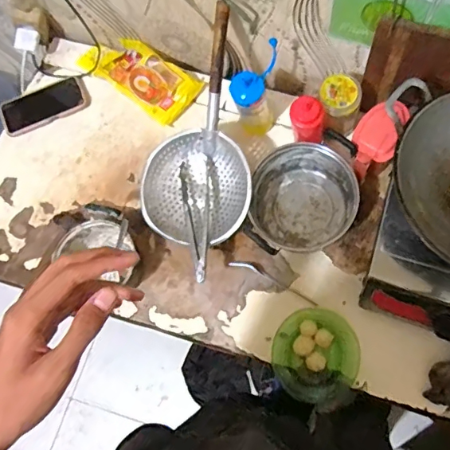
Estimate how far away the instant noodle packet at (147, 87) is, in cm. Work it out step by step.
Edge pixels: (89, 47), (184, 112)
True size ≈ 24.4 cm
Size in the image = √((184 - 89)² + (112 - 47)²) = 115 px
Focal length ≈ 470 px
Distance = focal length · true size / size in the image = 470 · 24.4 / 115 = 99.7 cm
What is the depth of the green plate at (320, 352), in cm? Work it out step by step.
Edge pixels: (319, 307), (319, 409)
True size ≈ 17.7 cm
Size in the image = 409 - 307 = 102 px
Distance = focal length · true size / size in the image = 470 · 17.7 / 102 = 81.6 cm
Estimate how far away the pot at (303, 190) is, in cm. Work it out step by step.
Edge pixels: (250, 199), (360, 198)
True size ≈ 20.5 cm
Size in the image = √((360 - 250)² + (199 - 198)²) = 110 px
Distance = focal length · true size / size in the image = 470 · 20.5 / 110 = 87.6 cm
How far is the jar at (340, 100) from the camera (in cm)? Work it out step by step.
Edge pixels: (343, 73), (343, 135)
True size ≈ 11.7 cm
Size in the image = 135 - 73 = 62 px
Distance = focal length · true size / size in the image = 470 · 11.7 / 62 = 88.7 cm
